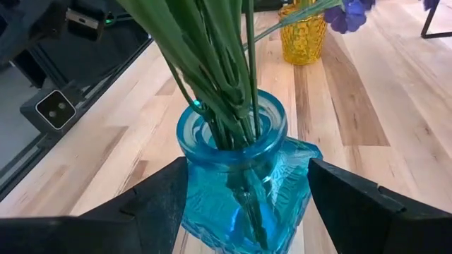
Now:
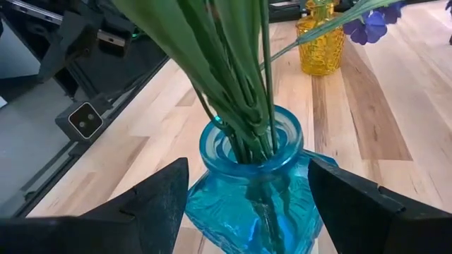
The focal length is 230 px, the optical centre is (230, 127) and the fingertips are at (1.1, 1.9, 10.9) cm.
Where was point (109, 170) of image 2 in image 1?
[83, 162]
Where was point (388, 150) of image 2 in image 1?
[368, 137]
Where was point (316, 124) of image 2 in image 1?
[299, 112]
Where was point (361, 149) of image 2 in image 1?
[343, 136]
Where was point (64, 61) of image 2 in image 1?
[27, 41]
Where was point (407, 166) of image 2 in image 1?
[385, 151]
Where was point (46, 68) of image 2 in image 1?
[5, 47]
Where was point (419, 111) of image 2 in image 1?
[395, 100]
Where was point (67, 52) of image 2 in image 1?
[30, 31]
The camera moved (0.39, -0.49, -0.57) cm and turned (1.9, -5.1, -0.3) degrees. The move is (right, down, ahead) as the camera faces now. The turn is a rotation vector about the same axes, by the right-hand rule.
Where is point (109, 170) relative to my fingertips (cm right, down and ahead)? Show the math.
Match in image 1: (83, 162)
Lens distortion: small
With the camera's turn undone = (83, 162) rotated by (-1.9, 5.1, 0.3) degrees = (109, 167)
Shift in y = 167 - 170 = -3 px, too small to triangulate
Depth by eye ≈ 29.0 cm
Right of the camera ≈ -15.5 cm
Down from the camera ≈ 5.5 cm
Offset = (right, down, depth) - fingertips = (-15.5, 5.5, 29.0) - (1.1, 1.9, 10.9) = (-16.6, 3.6, 18.1) cm
If I closed now, would that point be between the fingertips? no
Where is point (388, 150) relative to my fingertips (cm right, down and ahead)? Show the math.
Match in image 1: (368, 137)
Lens distortion: small, but the point shifts too little to triangulate reliably
Depth by eye ≈ 22.6 cm
Right of the camera ≈ 15.8 cm
Down from the camera ≈ 2.3 cm
Offset = (right, down, depth) - fingertips = (15.8, 2.3, 22.6) - (1.1, 1.9, 10.9) = (14.7, 0.4, 11.7) cm
If I closed now, would that point be between the fingertips? no
